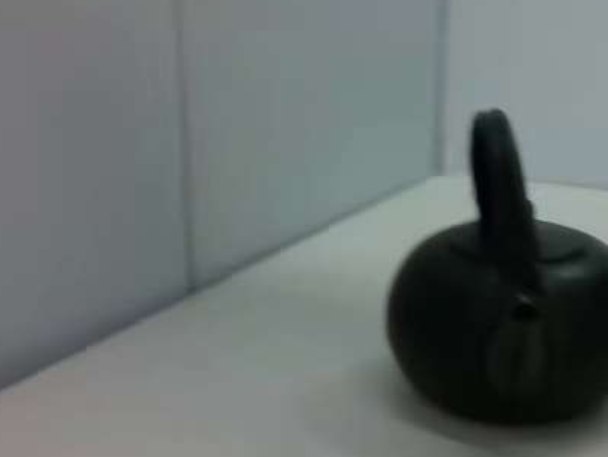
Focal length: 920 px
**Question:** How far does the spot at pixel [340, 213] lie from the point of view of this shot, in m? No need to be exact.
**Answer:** Estimated at 0.83 m.

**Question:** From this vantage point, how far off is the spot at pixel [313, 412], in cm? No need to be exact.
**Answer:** Maybe 49 cm.

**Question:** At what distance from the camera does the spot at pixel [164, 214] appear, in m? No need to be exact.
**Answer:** The depth is 0.63 m.

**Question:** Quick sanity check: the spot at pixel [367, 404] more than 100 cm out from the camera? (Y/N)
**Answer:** N

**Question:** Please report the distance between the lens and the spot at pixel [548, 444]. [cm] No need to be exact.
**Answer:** That's 45 cm.

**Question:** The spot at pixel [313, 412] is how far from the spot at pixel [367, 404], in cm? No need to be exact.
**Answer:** I get 3 cm.

